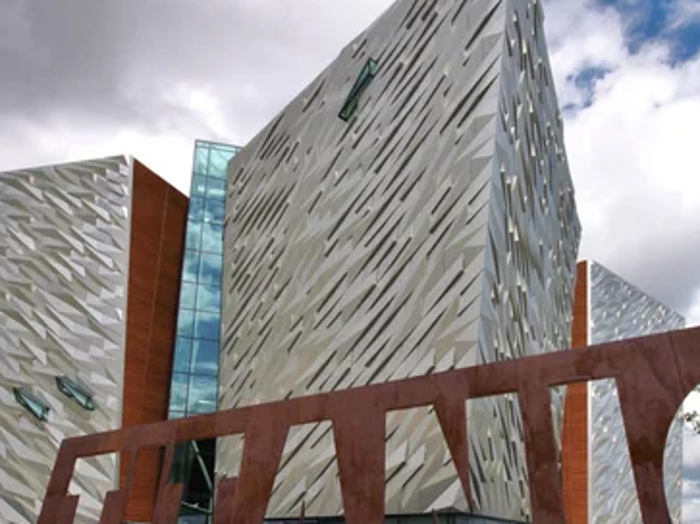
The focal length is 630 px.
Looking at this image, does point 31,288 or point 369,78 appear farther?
point 31,288

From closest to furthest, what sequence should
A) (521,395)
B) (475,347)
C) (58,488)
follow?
(521,395)
(58,488)
(475,347)

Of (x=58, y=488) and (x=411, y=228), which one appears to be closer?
(x=58, y=488)

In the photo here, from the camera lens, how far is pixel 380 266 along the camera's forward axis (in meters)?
22.8

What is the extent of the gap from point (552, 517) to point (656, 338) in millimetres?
2216

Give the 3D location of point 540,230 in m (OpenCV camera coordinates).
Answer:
(8.65, -1.44, 27.83)

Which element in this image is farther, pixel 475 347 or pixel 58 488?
pixel 475 347

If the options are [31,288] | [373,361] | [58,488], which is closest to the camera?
[58,488]

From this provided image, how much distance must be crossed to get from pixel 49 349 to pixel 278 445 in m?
27.2

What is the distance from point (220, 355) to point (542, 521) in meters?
29.3

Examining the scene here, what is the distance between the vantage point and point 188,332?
35.1 meters

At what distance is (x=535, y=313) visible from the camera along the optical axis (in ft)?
85.1

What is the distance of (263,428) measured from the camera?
9.07 metres

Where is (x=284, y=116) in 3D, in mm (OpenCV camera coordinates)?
(-3407, -7742, 34144)

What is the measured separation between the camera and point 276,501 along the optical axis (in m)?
23.5

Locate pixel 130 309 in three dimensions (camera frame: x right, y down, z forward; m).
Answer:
(-11.25, 2.46, 33.62)

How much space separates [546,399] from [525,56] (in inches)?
802

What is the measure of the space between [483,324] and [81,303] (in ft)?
74.9

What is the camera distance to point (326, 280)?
25.7 m

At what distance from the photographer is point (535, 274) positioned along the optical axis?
26.3 m

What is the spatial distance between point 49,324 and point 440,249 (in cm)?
2217

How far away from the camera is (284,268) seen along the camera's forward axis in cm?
2952

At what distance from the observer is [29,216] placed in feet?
117
